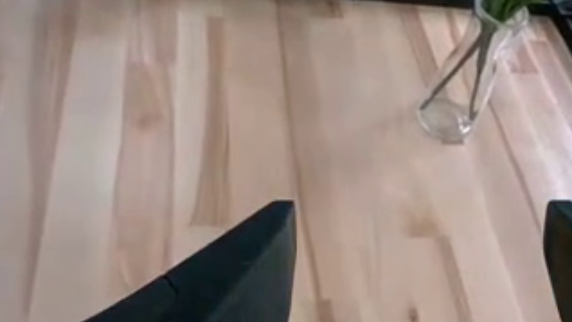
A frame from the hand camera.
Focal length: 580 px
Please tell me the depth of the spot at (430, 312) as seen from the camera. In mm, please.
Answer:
439 millimetres
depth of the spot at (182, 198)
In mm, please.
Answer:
469 millimetres
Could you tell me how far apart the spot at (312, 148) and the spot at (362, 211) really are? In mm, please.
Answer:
73 millimetres
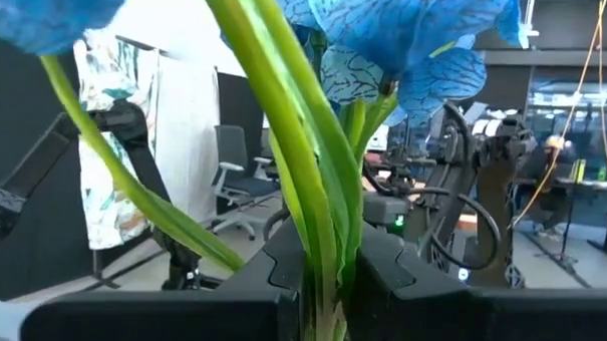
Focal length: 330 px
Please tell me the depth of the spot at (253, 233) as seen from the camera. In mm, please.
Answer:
3350 millimetres
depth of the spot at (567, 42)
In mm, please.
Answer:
3947 millimetres
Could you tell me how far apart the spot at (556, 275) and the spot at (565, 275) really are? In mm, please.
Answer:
90 millimetres
